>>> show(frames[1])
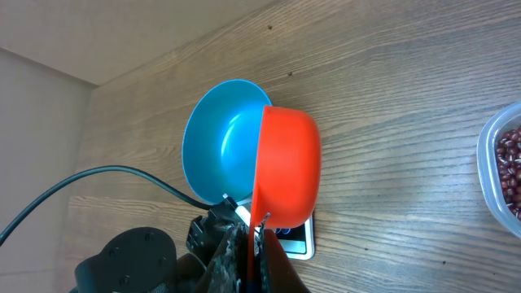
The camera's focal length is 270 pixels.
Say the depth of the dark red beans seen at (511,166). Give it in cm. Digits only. 22
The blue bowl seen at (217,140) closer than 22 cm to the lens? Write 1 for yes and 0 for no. 0
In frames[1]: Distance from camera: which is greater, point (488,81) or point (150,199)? point (150,199)
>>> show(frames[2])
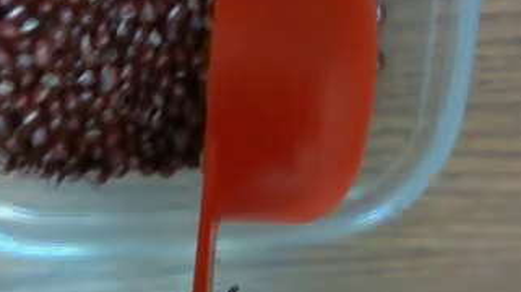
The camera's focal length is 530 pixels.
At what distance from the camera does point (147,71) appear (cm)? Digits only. 17
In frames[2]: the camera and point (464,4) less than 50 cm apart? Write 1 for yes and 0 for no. 1
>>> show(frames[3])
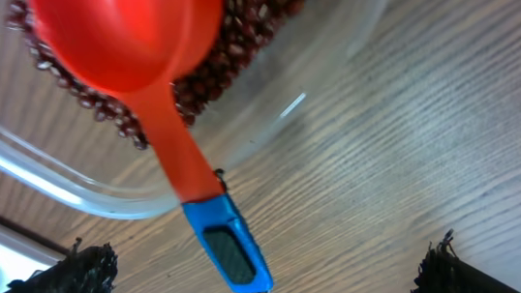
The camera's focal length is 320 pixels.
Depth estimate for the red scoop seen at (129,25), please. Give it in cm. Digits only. 11
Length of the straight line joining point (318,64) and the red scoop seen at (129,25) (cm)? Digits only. 9
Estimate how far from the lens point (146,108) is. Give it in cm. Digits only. 11
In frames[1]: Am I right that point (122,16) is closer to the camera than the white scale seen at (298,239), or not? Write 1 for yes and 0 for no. 0
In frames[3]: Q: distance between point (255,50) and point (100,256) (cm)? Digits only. 10
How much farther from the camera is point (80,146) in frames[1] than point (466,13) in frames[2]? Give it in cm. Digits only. 68
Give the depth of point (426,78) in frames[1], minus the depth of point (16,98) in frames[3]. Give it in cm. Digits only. 11
